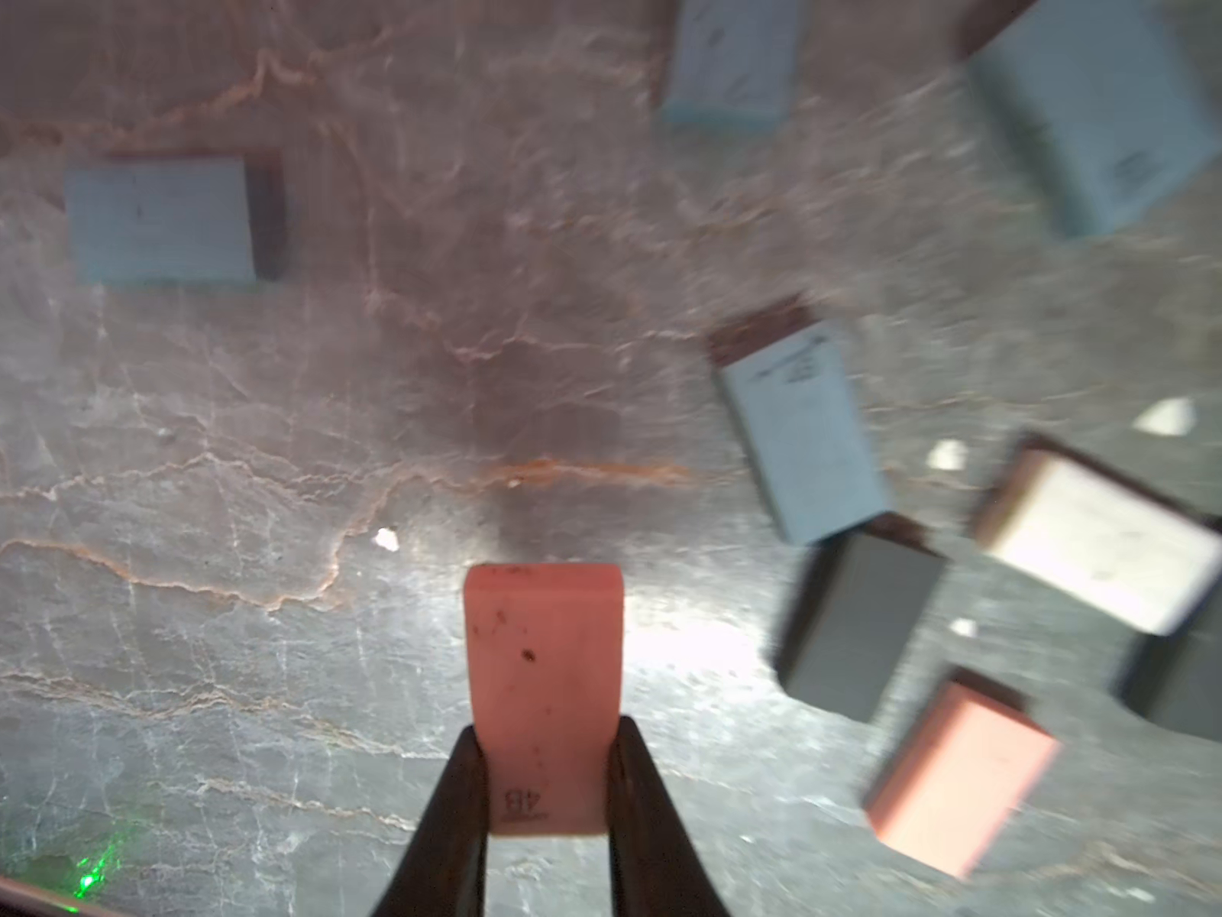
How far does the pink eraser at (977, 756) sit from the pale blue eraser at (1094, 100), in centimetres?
approx. 14.0 centimetres
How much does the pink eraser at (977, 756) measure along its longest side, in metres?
approx. 0.046 metres
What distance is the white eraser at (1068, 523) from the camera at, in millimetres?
approx. 117 millimetres
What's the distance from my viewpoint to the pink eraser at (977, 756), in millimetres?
approx. 130 millimetres
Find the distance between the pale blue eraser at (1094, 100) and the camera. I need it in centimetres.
approx. 10.1 centimetres
